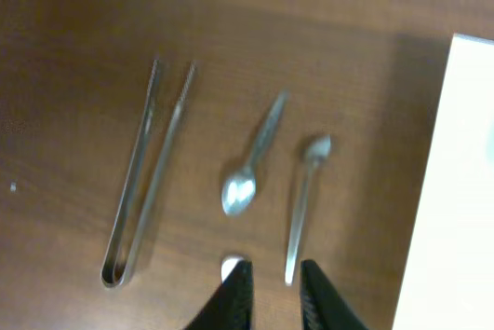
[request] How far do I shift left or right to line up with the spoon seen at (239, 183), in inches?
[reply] Left by 1.4 inches
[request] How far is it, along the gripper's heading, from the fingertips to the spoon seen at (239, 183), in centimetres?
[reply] 17.6 centimetres
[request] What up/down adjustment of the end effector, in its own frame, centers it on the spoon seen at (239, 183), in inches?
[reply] Down by 2.5 inches
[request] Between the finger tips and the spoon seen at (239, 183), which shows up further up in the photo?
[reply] The spoon seen at (239, 183)
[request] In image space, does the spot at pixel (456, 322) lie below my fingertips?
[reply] Yes
